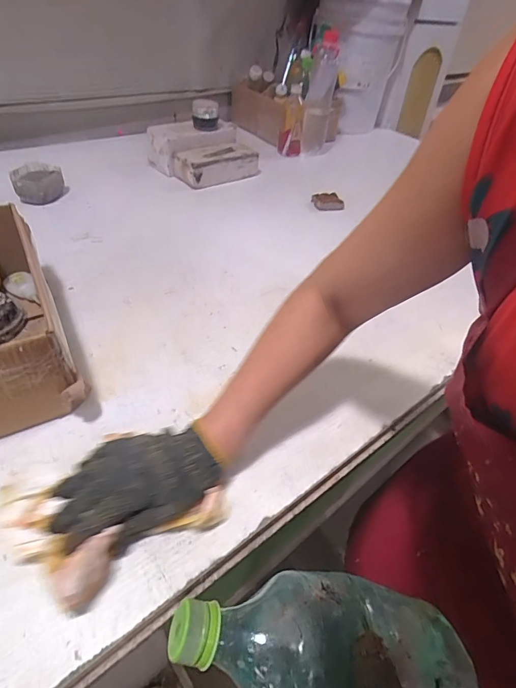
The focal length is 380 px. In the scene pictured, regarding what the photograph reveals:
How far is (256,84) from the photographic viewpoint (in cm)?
121.1

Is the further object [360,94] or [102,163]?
[360,94]

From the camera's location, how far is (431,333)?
61.7 cm

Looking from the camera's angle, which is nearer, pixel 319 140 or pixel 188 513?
pixel 188 513

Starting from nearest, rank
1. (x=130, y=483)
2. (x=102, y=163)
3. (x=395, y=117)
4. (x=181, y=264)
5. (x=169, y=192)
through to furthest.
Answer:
(x=130, y=483), (x=181, y=264), (x=169, y=192), (x=102, y=163), (x=395, y=117)

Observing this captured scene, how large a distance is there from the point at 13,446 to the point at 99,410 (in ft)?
0.309

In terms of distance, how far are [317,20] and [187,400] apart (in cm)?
133.3

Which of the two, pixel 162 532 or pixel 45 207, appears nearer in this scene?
pixel 162 532

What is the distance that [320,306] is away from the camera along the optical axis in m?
0.379

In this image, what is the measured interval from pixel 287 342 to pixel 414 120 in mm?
1640

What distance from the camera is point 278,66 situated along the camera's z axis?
1300 millimetres

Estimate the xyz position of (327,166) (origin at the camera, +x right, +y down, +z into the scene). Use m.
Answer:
(0.224, -0.573, 1.233)

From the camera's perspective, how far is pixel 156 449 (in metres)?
0.377

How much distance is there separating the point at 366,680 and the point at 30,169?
3.344 feet

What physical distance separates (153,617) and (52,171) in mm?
882

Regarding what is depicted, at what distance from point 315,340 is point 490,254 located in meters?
0.186

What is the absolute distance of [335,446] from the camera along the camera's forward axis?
458mm

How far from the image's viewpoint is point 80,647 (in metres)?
0.306

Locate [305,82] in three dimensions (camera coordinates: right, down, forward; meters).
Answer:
(0.138, -0.764, 1.118)

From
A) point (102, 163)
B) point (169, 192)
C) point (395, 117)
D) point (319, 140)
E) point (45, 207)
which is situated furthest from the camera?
point (395, 117)

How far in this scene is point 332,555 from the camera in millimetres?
1052

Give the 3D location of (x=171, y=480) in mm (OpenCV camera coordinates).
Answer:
(-81, 127, 356)

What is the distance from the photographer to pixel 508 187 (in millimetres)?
197
